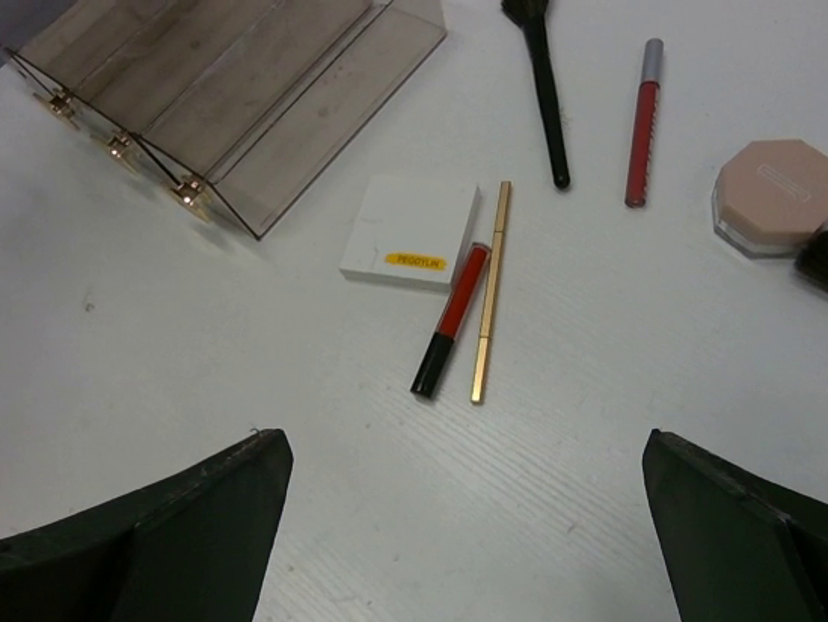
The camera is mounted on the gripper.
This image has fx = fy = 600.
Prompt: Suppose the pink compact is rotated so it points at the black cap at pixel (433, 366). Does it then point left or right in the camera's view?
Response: Left

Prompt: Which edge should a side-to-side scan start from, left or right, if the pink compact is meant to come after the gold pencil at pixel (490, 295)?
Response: Left

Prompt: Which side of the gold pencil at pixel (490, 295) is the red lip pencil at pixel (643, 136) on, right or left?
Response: Right

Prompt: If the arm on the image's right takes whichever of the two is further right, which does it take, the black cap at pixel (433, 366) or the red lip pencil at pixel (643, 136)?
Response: The red lip pencil

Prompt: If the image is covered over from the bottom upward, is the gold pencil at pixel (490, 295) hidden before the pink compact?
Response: Yes

